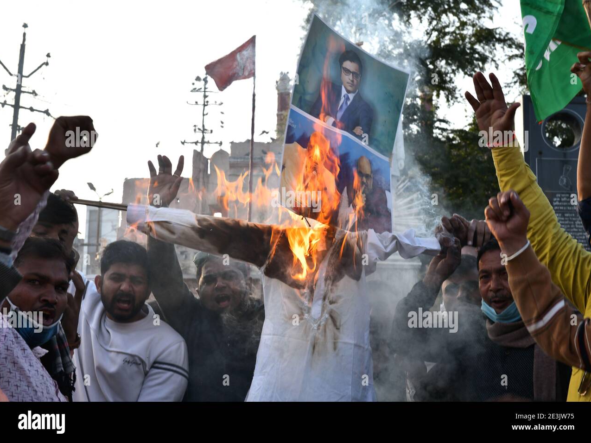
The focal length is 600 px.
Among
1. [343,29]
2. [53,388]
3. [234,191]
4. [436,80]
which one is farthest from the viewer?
[436,80]

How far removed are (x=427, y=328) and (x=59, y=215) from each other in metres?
2.33

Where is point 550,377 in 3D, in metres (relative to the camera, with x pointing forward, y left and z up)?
(3.26, -1.38, -0.85)

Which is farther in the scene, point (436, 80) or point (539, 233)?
point (436, 80)

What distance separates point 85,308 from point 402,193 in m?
4.37

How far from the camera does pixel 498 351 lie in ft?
11.4

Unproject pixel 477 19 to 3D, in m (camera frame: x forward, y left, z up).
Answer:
(10.73, -3.24, 3.61)

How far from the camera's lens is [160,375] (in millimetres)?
3358

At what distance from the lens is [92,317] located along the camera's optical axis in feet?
11.5

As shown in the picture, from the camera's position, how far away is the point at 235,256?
3.29m

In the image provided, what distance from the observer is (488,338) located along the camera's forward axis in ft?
11.8

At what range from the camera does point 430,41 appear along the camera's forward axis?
410 inches

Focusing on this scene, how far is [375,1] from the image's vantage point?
749 cm

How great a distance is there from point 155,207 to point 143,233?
0.38 metres

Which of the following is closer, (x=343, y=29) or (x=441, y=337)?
(x=441, y=337)

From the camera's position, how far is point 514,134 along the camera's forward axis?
8.54ft

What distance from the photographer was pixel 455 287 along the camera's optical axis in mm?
4147

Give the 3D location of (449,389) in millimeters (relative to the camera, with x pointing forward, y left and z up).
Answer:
(3624, -928, -1013)

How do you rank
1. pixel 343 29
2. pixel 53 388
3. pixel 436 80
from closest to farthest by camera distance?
1. pixel 53 388
2. pixel 343 29
3. pixel 436 80

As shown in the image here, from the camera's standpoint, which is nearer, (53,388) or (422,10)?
(53,388)

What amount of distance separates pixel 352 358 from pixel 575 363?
150 cm

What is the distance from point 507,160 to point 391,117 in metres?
1.28

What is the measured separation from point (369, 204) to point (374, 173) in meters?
0.20
